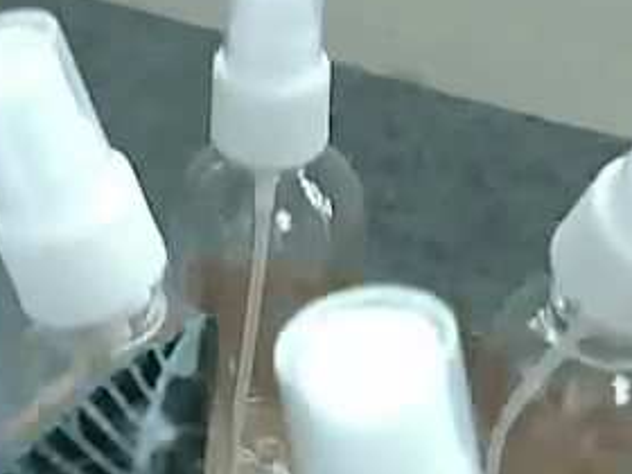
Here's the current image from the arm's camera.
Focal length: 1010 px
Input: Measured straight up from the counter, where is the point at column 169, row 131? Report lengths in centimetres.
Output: approx. 0.0 cm
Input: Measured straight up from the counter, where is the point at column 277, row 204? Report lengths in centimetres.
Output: approx. 9.1 cm
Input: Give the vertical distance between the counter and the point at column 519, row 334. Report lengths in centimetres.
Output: approx. 8.9 cm
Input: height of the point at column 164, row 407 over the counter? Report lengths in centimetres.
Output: approx. 13.4 cm
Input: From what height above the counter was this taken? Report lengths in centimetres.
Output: approx. 22.0 cm
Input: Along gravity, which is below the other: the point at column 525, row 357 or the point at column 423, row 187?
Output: the point at column 423, row 187
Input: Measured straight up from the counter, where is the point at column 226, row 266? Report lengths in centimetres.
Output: approx. 7.3 cm
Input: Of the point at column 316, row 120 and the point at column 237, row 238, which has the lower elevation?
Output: the point at column 237, row 238
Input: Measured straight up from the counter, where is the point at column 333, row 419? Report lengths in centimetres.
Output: approx. 14.9 cm
